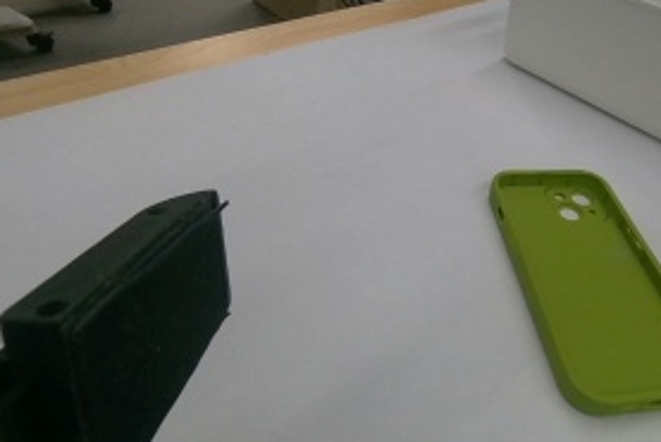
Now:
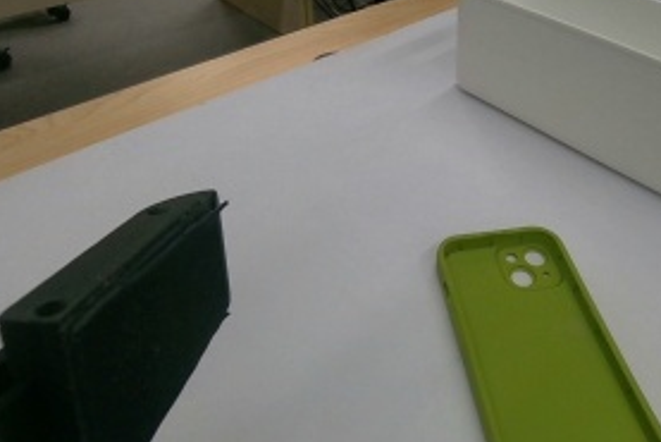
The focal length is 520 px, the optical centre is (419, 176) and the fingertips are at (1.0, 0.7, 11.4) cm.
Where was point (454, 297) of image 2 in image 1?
[508, 221]
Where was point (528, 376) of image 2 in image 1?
[578, 289]
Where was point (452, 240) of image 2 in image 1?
[506, 173]
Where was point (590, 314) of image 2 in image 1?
[635, 244]
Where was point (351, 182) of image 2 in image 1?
[405, 127]
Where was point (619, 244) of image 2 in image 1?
[659, 195]
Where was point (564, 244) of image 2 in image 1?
[610, 186]
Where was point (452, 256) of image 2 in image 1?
[505, 189]
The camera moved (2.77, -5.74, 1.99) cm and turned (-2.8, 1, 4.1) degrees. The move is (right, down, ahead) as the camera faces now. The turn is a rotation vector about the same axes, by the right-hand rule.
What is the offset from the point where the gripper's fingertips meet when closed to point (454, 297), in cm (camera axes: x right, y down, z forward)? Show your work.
In image 1: (508, 221)
Lens distortion: small
Corrected for the turn = (508, 221) rotated by (2.8, -1, -4.1) degrees = (501, 189)
Disparity in y = 189 − 297 = -108 px
Pixels from centre = 189 − 176 = 13 px
Depth = (focal length × move down − pixels from centre × move ahead) ÷ disparity = (520 × (-5.74) − 13 × 1.99) ÷ (-108) = (-2984.8 − 25.87) ÷ (-108) = -3010.67 ÷ (-108) = 27.9 cm
Right of the camera = (x − centre x) × depth ÷ focal length = (454 − 419) × 27.9 ÷ 520 = 1.9 cm
Down from the camera = (y − centre y) × depth ÷ focal length = (297 − 176) × 27.9 ÷ 520 = 6.5 cm
Offset = (right, down, depth) − fingertips = (1.9, 6.5, 27.9) − (1.0, 0.7, 11.4) = (0.9, 5.8, 16.5) cm
Between the fingers? no
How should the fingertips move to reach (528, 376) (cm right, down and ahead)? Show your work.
In image 1: (578, 289)
Lens distortion: small
Corrected for the turn = (578, 289) rotated by (2.8, -1, -4.1) degrees = (573, 251)
Disparity in y = 251 − 376 = -125 px
Pixels from centre = 251 − 176 = 75 px
Depth = (focal length × move down − pixels from centre × move ahead) ÷ disparity = (520 × (-5.74) − 75 × 1.99) ÷ (-125) = (-2984.8 − 149.25) ÷ (-125) = -3134.05 ÷ (-125) = 25.1 cm
Right of the camera = (x − centre x) × depth ÷ focal length = (528 − 419) × 25.1 ÷ 520 = 5.3 cm
Down from the camera = (y − centre y) × depth ÷ focal length = (376 − 176) × 25.1 ÷ 520 = 9.7 cm
Offset = (right, down, depth) − fingertips = (5.3, 9.7, 25.1) − (1.0, 0.7, 11.4) = (4.3, 9.0, 13.7) cm
Between the fingers? no
